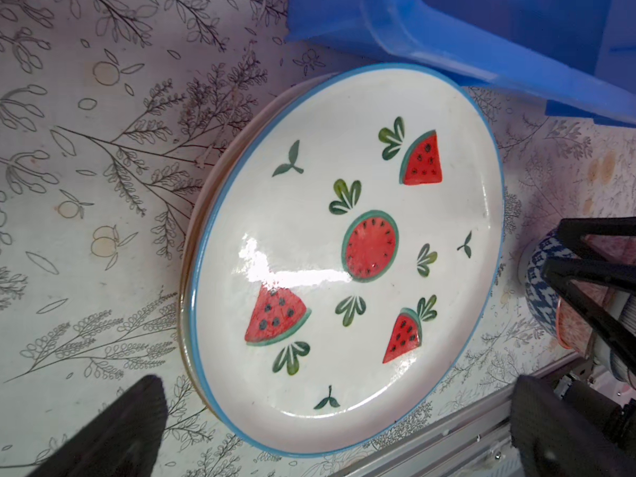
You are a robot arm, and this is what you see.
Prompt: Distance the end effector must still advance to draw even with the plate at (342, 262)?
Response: 97 millimeters

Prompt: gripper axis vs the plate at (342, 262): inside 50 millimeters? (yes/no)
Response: yes

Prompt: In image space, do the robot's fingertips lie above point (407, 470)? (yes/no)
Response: yes

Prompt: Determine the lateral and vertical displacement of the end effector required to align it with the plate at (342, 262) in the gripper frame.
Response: right: 3 millimeters / down: 33 millimeters

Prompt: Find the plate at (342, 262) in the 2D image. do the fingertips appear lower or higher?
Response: lower

